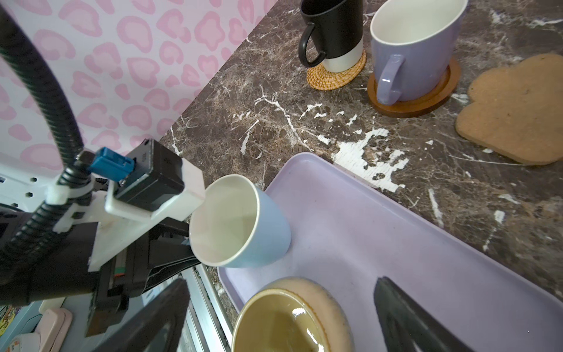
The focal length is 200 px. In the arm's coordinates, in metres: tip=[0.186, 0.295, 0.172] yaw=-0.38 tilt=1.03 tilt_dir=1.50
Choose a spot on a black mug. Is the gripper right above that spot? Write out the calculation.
Black mug: pixel (333, 18)
Spot straight below the gripper: (343, 288)
Gap right in the picture ≈ 0.053 m (measured parallel to the ground, though from here the point appears left of the landing spot)
Gap up in the picture ≈ 0.301 m
Picture right, in the arm's axes = (cos(yaw), sin(yaw)) = (cos(-0.38), sin(-0.38)) = (0.929, -0.371)
Picture up, in the arm's axes = (-sin(yaw), cos(yaw)) = (0.371, 0.929)
Move = gap right · picture right + gap up · picture up = 0.053 · (0.929, -0.371) + 0.301 · (0.371, 0.929) = (0.161, 0.260) m
New position = tip + move = (0.186, 0.295) + (0.161, 0.260) = (0.347, 0.555) m
Length of the move = √(0.161² + 0.260²) = 0.306 m
Lined up (within 0.02 m)? 0.306 ≥ 0.02, so no
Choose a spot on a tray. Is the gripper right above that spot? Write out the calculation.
Tray: pixel (360, 238)
Spot straight below the gripper: (343, 288)
Gap right in the picture ≈ 0.028 m
Gap up in the picture ≈ 0.048 m
Picture right, in the arm's axes = (cos(yaw), sin(yaw)) = (cos(-0.38), sin(-0.38)) = (0.929, -0.371)
Picture up, in the arm's axes = (-sin(yaw), cos(yaw)) = (0.371, 0.929)
Move = gap right · picture right + gap up · picture up = 0.028 · (0.929, -0.371) + 0.048 · (0.371, 0.929) = (0.044, 0.034) m
New position = tip + move = (0.186, 0.295) + (0.044, 0.034) = (0.230, 0.329) m
Length of the move = √(0.044² + 0.034²) = 0.056 m
Lined up (within 0.02 m)? 0.056 ≥ 0.02, so no
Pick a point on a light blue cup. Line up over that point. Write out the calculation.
Light blue cup: pixel (239, 226)
Spot straight below the gripper: (343, 288)
Gap right in the picture ≈ -0.113 m
Gap up in the picture ≈ 0.068 m
Picture right, in the arm's axes = (cos(yaw), sin(yaw)) = (cos(-0.38), sin(-0.38)) = (0.929, -0.371)
Picture up, in the arm's axes = (-sin(yaw), cos(yaw)) = (0.371, 0.929)
Move = gap right · picture right + gap up · picture up = -0.113 · (0.929, -0.371) + 0.068 · (0.371, 0.929) = (-0.080, 0.105) m
New position = tip + move = (0.186, 0.295) + (-0.080, 0.105) = (0.106, 0.400) m
Length of the move = √((-0.080)² + 0.105²) = 0.132 m
Already lined up (within 0.02 m)? 0.132 ≥ 0.02, so no
